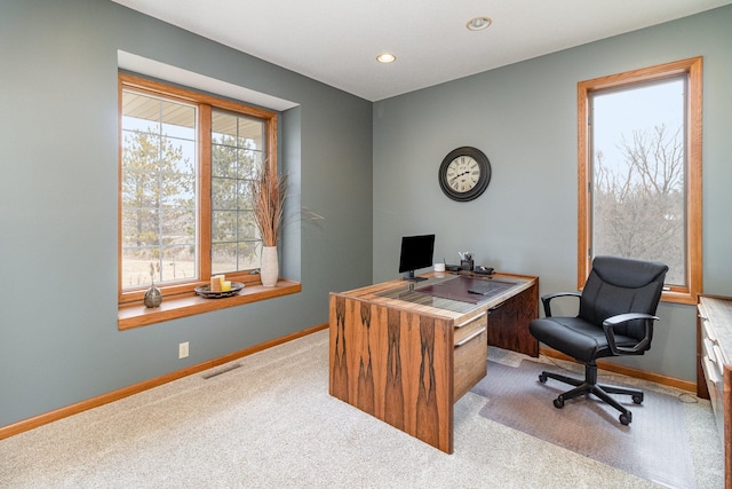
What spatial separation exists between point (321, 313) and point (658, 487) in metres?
2.96

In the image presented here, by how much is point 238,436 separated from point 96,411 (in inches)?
40.5

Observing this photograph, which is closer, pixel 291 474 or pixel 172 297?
pixel 291 474

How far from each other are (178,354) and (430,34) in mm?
3164

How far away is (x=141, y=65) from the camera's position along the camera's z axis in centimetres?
262

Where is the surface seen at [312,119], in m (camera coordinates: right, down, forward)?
(-0.56, -1.31, 3.72)

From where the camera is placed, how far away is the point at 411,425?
2064 mm

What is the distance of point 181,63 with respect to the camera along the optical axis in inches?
105

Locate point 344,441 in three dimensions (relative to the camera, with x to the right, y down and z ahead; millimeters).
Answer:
(-120, 1120, 2020)

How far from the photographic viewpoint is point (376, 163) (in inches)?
174

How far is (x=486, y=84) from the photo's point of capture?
3463 mm

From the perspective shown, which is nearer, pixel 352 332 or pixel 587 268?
pixel 352 332

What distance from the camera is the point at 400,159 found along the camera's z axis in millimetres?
4188

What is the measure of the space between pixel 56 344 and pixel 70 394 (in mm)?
341

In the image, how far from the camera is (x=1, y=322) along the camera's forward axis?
199cm

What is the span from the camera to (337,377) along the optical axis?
2.46 metres

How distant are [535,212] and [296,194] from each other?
2.31 m

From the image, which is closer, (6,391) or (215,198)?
(6,391)

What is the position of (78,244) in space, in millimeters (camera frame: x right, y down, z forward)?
(-1826, 0, 2252)

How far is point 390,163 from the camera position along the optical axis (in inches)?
169

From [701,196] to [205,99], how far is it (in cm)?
395

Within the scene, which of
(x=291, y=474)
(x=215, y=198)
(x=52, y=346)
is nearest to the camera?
(x=291, y=474)

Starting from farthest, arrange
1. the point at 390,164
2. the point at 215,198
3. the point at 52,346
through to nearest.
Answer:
1. the point at 390,164
2. the point at 215,198
3. the point at 52,346
